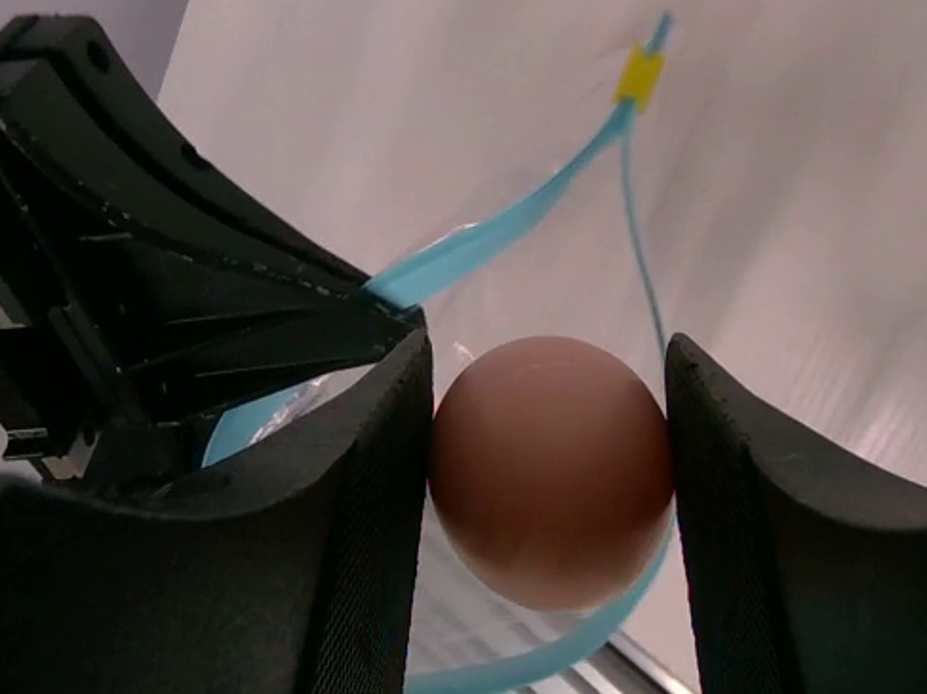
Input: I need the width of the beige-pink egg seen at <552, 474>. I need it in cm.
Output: approx. 4.3 cm
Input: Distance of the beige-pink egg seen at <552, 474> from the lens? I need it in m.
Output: approx. 0.123 m
